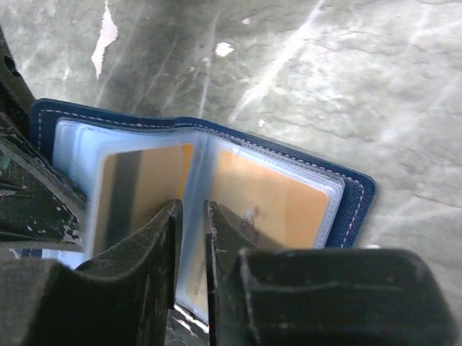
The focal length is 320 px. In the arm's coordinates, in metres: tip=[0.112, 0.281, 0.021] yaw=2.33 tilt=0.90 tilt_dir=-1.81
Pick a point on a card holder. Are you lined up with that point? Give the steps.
Card holder: at (140, 161)
Spot straight below the gripper: (203, 205)
Gap right in the image ≈ -0.008 m
Gap up in the image ≈ 0.025 m
Image right, in the arm's axes = (cos(yaw), sin(yaw)) = (cos(2.33), sin(2.33)) = (-0.688, 0.725)
Image up, in the arm's axes = (-sin(yaw), cos(yaw)) = (-0.725, -0.688)
Move = gap right * image right + gap up * image up = -0.008 * (-0.688, 0.725) + 0.025 * (-0.725, -0.688) = (-0.013, -0.023) m
New position = tip + move = (0.112, 0.281) + (-0.013, -0.023) = (0.099, 0.258) m
Length of the move = sqrt((-0.013)^2 + (-0.023)^2) = 0.026 m
Lined up (within 0.02 m)? 0.026 >= 0.02, so no
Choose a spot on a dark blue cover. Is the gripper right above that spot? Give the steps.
Dark blue cover: at (50, 109)
Spot straight below the gripper: (203, 205)
Gap right in the image ≈ -0.026 m
Gap up in the image ≈ 0.045 m
Image right, in the arm's axes = (cos(yaw), sin(yaw)) = (cos(2.33), sin(2.33)) = (-0.688, 0.725)
Image up, in the arm's axes = (-sin(yaw), cos(yaw)) = (-0.725, -0.688)
Move = gap right * image right + gap up * image up = -0.026 * (-0.688, 0.725) + 0.045 * (-0.725, -0.688) = (-0.015, -0.050) m
New position = tip + move = (0.112, 0.281) + (-0.015, -0.050) = (0.097, 0.231) m
Length of the move = sqrt((-0.015)^2 + (-0.050)^2) = 0.052 m
Lined up (within 0.02 m)? 0.052 >= 0.02, so no
